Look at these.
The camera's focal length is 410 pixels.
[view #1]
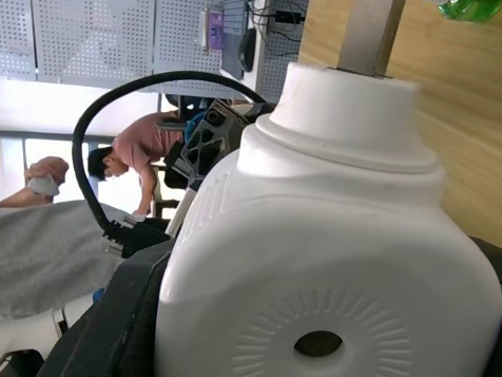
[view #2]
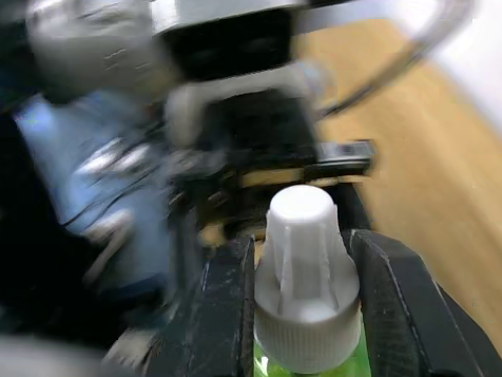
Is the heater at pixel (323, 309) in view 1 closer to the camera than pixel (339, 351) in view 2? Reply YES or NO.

YES

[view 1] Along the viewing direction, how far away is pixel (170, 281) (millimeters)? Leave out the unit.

63

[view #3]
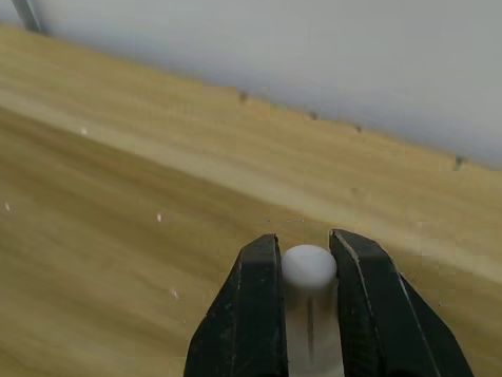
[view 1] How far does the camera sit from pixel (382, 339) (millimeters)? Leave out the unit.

65

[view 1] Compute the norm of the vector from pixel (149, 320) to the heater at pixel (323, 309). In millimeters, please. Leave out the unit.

29

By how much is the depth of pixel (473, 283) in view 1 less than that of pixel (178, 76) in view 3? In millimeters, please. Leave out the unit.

142

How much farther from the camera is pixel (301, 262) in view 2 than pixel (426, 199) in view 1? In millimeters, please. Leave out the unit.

21

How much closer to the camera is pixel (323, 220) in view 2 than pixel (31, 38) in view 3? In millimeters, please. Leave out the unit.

139

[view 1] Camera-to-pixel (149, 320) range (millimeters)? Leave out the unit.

68

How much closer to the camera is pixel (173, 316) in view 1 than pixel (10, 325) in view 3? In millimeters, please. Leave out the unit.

61

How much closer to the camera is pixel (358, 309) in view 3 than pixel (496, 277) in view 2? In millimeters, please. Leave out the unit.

192

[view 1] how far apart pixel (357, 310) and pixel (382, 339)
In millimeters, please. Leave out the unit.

7

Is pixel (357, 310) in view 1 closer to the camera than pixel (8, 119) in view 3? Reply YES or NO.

YES

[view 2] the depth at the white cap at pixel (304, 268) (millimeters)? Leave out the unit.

85

